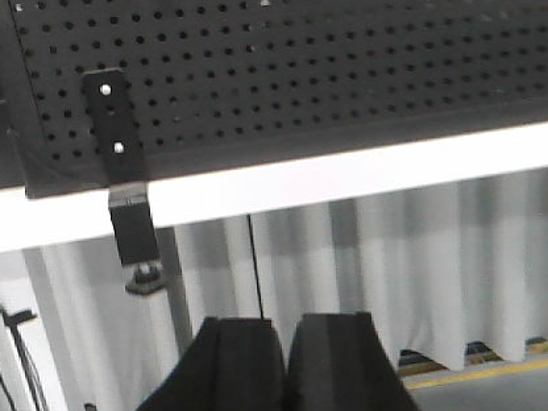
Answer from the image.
What is the true 3D distance from the spot at (527, 287) to the spot at (109, 294)? Give it in centimeters.
92.8 cm

The spot at (314, 365) closer than 20 cm to the lens? (Y/N)
Y

Give the 3D distance separating the spot at (314, 365) and the spot at (132, 178). Give it in centimeters.
43.8 cm

Can you measure the spot at (82, 74) to the spot at (432, 307)? Give it in centimeters.
114.0 cm

Camera distance of the spot at (109, 294)? Give it in centimeters.
135.4 cm

